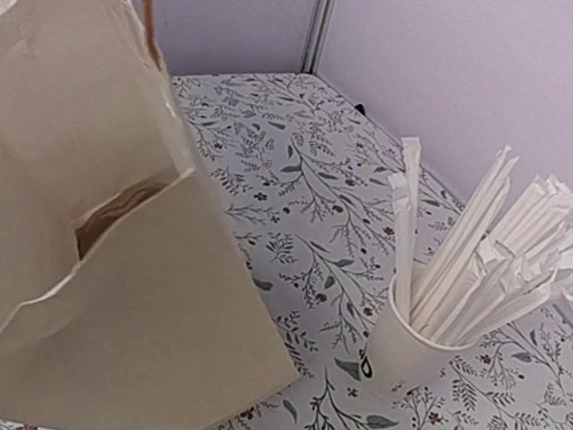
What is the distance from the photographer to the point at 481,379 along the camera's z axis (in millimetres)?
439

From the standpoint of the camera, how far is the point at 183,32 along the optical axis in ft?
2.809

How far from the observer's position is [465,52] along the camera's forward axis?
0.674 m

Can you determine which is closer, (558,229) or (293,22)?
(558,229)

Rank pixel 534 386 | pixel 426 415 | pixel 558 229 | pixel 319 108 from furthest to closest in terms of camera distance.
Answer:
pixel 319 108
pixel 534 386
pixel 426 415
pixel 558 229

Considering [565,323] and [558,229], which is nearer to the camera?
[558,229]

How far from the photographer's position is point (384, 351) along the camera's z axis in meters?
0.362

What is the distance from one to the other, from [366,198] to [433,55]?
302mm

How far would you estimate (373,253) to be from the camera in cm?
55.7

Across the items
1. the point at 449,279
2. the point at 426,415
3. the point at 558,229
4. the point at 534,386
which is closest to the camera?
the point at 558,229

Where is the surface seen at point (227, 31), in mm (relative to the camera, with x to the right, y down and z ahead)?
(-116, -387, 901)

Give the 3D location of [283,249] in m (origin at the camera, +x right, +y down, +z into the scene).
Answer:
(-0.003, 0.039, 0.526)

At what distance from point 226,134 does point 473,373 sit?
49.1 centimetres

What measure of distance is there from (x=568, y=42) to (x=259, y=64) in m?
0.659

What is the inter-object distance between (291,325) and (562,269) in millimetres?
275

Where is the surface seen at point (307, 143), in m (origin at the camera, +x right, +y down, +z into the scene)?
(0.035, -0.115, 0.733)

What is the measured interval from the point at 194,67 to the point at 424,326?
754mm

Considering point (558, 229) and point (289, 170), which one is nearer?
point (558, 229)

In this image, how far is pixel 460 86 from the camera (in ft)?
2.287

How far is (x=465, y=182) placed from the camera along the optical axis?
72.0 cm

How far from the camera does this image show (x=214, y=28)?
2.896 ft

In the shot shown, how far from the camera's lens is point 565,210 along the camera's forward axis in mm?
303

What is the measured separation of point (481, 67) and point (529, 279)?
52.5cm
